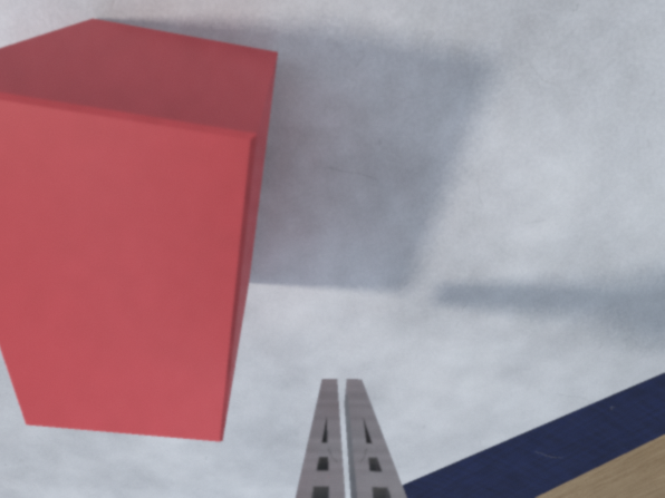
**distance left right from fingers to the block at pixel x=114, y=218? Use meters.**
0.041 left

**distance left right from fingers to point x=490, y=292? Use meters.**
0.060 right

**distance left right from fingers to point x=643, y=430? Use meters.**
0.163 right

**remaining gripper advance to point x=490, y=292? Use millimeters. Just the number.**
46

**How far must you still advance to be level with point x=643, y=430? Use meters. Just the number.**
0.054

